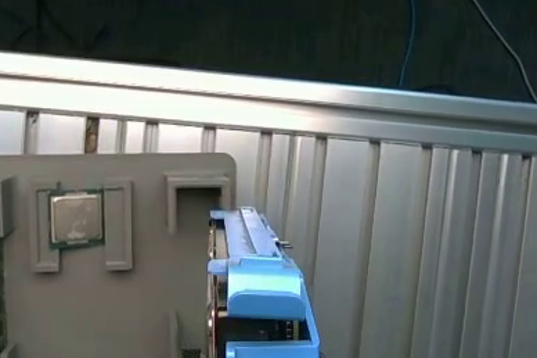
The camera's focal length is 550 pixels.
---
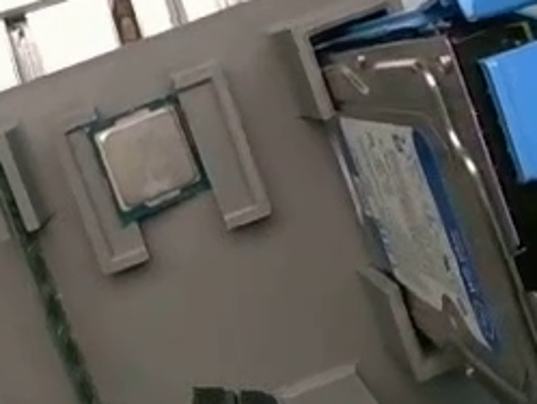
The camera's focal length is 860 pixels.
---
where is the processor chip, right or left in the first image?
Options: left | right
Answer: left
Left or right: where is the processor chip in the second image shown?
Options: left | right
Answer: left
